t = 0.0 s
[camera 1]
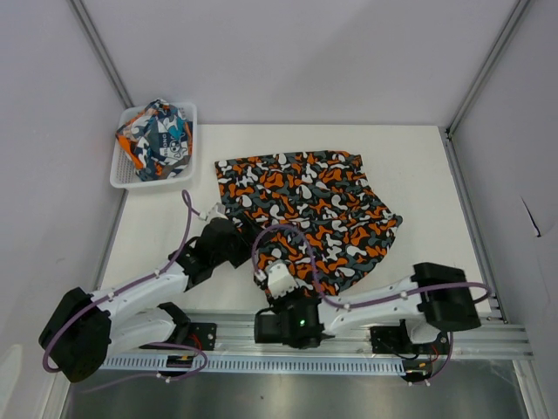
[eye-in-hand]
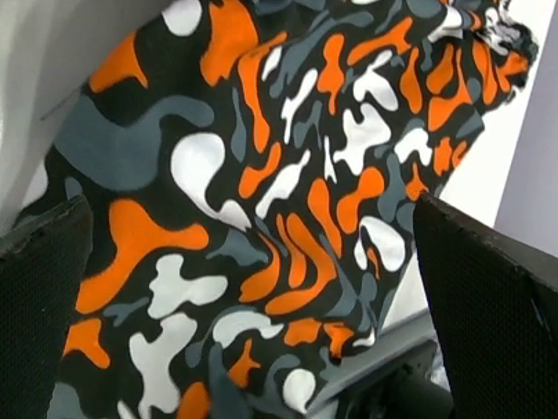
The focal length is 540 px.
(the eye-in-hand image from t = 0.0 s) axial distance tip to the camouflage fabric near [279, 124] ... 9cm.
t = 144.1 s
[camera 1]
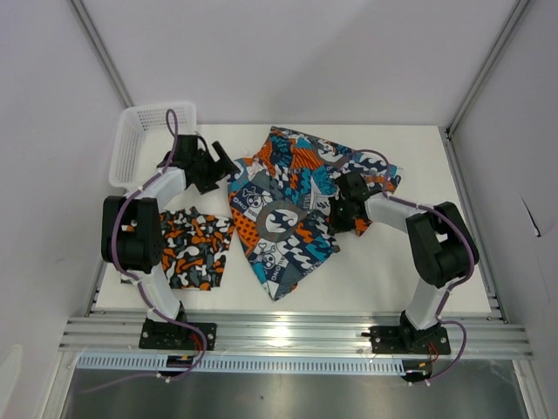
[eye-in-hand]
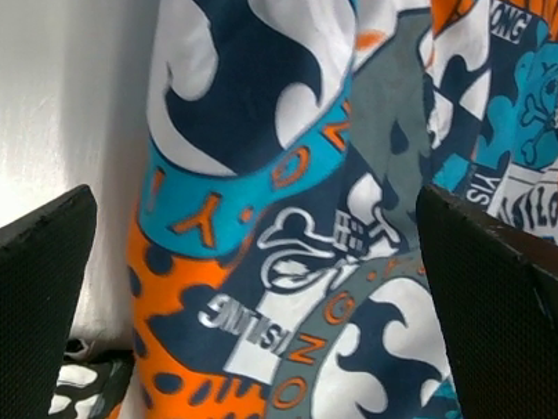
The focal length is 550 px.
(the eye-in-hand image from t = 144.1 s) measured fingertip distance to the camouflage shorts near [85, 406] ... 14cm.
